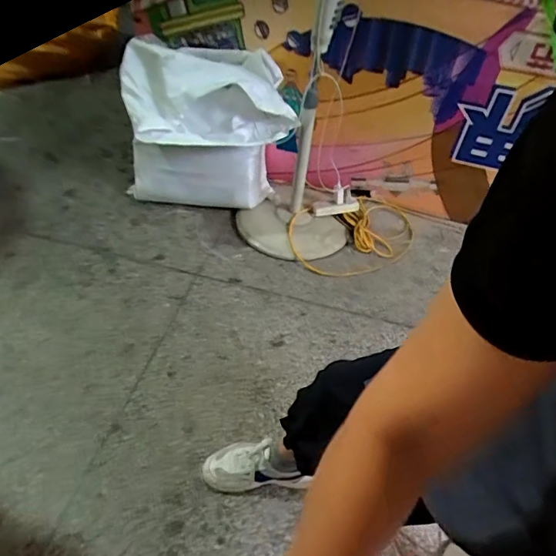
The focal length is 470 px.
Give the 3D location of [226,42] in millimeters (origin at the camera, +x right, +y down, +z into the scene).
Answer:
(-157, -711, 1426)

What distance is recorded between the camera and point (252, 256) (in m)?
1.483

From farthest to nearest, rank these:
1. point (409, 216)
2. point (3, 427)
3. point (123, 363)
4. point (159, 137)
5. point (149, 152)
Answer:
point (409, 216)
point (149, 152)
point (159, 137)
point (123, 363)
point (3, 427)

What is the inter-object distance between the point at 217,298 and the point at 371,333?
0.440m

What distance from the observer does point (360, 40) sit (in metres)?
1.277

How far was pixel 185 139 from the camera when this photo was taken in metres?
1.306

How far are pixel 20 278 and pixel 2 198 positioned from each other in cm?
31.6

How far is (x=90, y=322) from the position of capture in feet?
4.019

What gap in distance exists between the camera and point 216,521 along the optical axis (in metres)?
0.923

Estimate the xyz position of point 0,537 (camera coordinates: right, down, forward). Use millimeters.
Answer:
(-515, 483, 876)

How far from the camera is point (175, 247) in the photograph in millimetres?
1485

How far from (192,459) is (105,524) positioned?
0.658 ft

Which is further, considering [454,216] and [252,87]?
[454,216]

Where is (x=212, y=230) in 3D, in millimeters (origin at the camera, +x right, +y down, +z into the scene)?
(-213, -153, 1526)

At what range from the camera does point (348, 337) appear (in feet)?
4.176

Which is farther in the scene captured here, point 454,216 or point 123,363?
point 454,216

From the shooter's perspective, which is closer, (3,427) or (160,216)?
(3,427)

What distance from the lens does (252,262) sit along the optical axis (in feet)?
4.804

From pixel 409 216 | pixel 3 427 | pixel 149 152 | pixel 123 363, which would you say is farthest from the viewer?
pixel 409 216

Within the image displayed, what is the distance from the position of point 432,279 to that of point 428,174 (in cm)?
37.1

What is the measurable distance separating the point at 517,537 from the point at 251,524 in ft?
2.093

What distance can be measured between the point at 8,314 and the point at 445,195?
139.7 centimetres

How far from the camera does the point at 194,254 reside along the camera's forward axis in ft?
4.818
